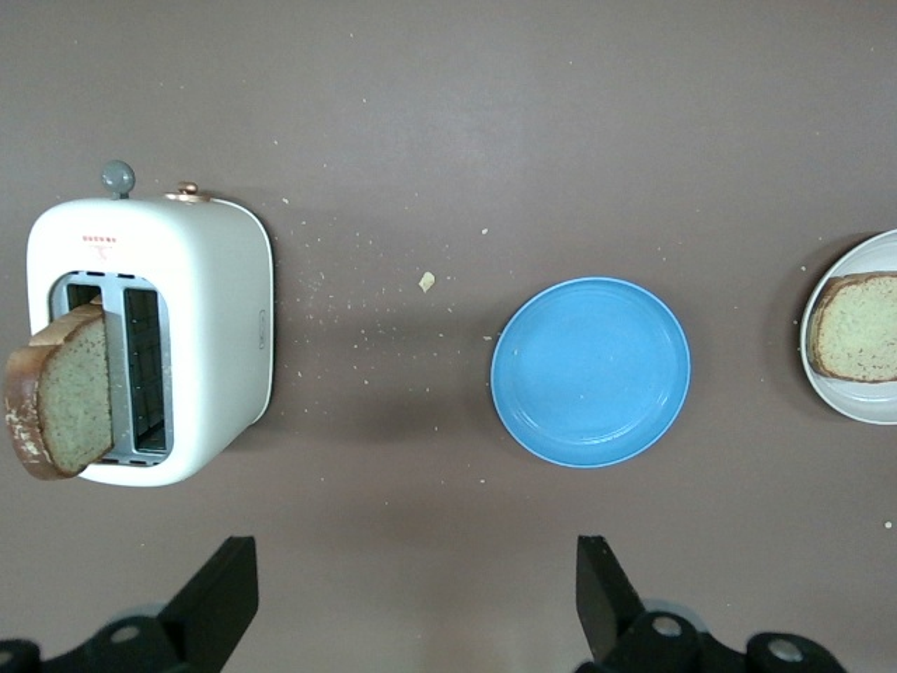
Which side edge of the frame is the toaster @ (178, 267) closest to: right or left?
Left.
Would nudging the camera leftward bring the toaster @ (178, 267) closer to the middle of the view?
Yes.
